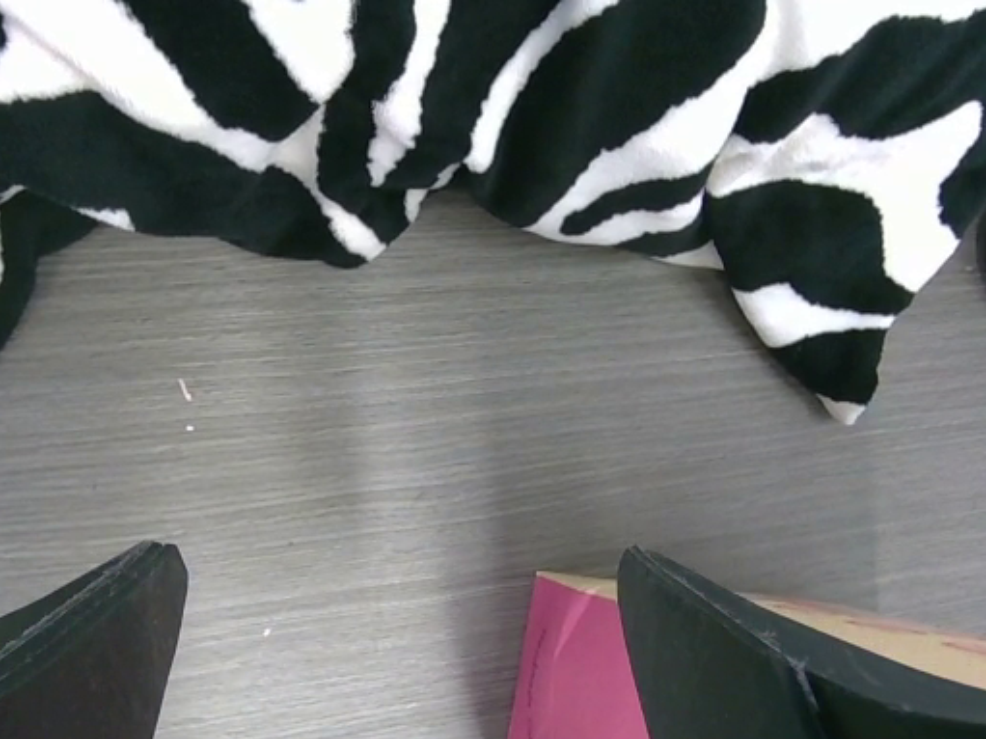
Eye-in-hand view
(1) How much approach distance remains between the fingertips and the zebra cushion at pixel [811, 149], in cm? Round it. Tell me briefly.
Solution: 21 cm.
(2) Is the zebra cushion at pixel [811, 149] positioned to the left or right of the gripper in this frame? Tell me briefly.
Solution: Confirmed: right.
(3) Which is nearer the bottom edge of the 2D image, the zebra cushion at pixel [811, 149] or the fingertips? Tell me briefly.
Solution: The fingertips are closer to the bottom edge than the zebra cushion at pixel [811, 149].
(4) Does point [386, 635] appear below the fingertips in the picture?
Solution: Yes.
